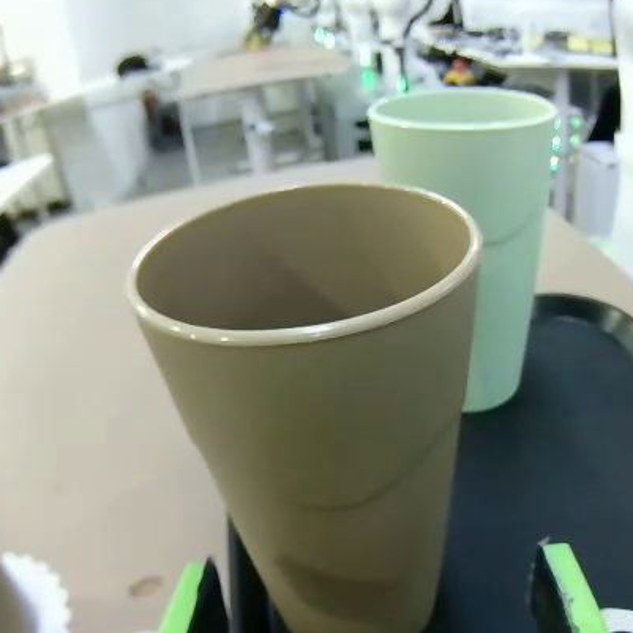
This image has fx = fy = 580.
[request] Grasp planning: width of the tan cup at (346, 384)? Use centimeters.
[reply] 6.8 centimeters
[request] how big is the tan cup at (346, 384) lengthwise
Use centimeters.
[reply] 13.0 centimeters
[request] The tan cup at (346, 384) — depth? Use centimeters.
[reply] 10.8 centimeters
